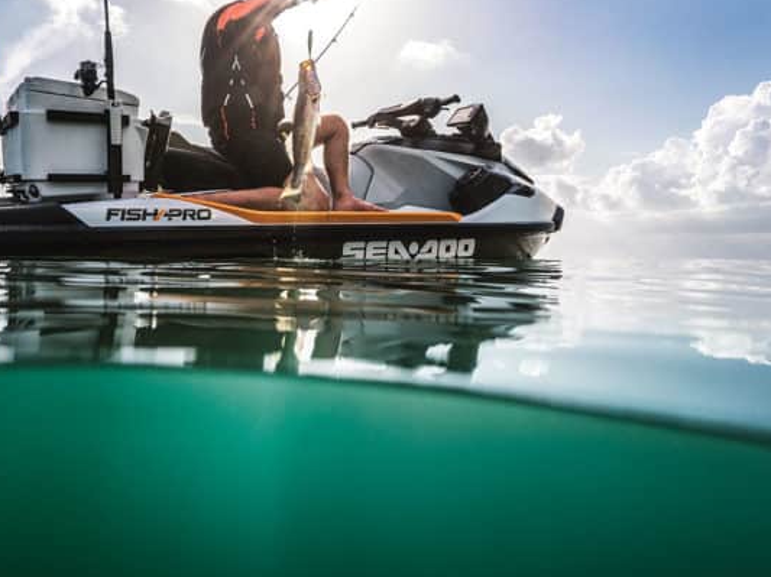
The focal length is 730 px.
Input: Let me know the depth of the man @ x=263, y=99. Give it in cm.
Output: Roughly 401.2 cm.
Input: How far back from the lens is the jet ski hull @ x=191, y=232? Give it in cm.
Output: I'd estimate 367.2 cm.
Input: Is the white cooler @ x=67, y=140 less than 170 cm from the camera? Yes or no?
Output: No
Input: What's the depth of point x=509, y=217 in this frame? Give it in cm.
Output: Estimated at 436.8 cm.
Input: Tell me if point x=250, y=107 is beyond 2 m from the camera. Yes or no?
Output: Yes
